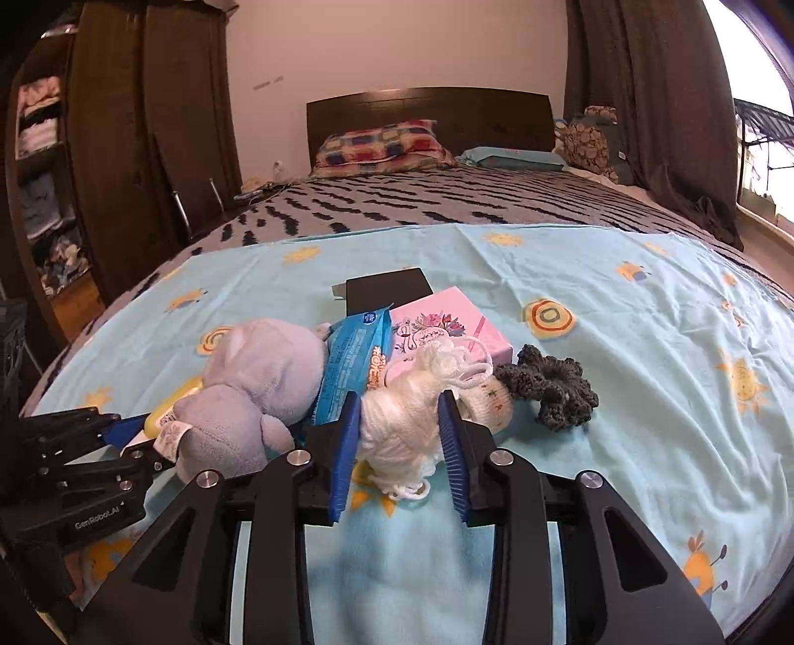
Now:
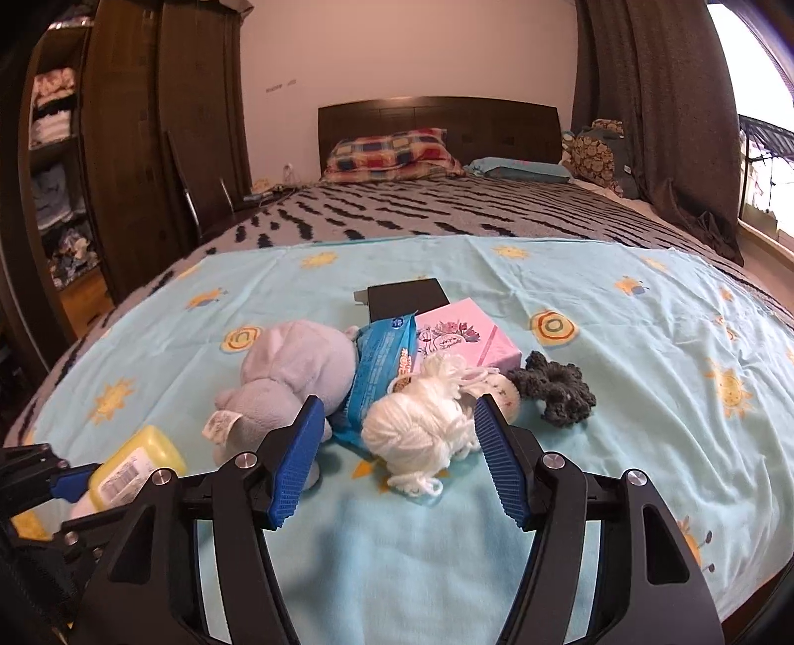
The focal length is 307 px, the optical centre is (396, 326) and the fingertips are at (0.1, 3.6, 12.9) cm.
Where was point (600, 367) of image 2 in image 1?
[603, 362]
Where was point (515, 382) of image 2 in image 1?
[504, 379]
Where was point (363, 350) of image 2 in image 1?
[331, 349]
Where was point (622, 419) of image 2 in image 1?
[630, 422]
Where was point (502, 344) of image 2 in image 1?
[491, 338]
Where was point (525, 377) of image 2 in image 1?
[516, 373]
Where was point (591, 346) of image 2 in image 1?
[592, 337]
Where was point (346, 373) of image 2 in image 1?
[311, 377]
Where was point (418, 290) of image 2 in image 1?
[401, 281]
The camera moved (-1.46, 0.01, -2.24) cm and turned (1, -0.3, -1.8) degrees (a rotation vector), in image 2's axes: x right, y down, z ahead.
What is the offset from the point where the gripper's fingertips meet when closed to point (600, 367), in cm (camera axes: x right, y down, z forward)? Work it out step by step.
Match in image 1: (603, 362)
Lens distortion: too large to triangulate
Depth by eye ~ 18.4 cm
Right of the camera ~ 14.7 cm
Down from the camera ~ 3.0 cm
Offset = (right, down, depth) - fingertips = (14.7, 3.0, 18.4) - (0.1, 3.6, 12.9) = (14.6, -0.6, 5.5) cm
Between the fingers? no
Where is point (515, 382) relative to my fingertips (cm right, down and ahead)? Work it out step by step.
Match in image 1: (504, 379)
Lens distortion: too large to triangulate
Depth by eye ~ 16.3 cm
Right of the camera ~ 6.8 cm
Down from the camera ~ 3.2 cm
Offset = (right, down, depth) - fingertips = (6.8, 3.2, 16.3) - (0.1, 3.6, 12.9) = (6.7, -0.4, 3.4) cm
Between the fingers? no
